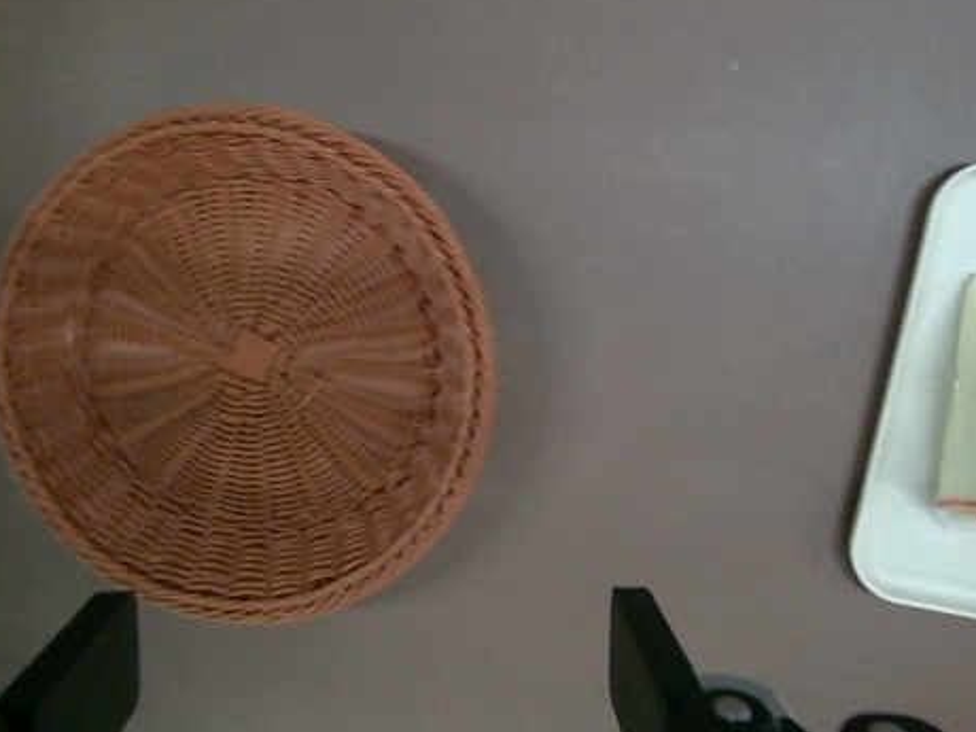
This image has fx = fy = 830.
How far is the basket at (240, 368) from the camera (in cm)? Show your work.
True size: about 28.7 cm
Edge pixels: (240, 107), (240, 620)
Apparent size = 620 - 107 = 513 px
Distance from the camera = focal length * true size / apparent size = 830 * 28.7 / 513 = 46.4 cm
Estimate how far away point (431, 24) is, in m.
0.486
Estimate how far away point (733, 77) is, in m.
0.477
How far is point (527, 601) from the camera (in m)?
0.509
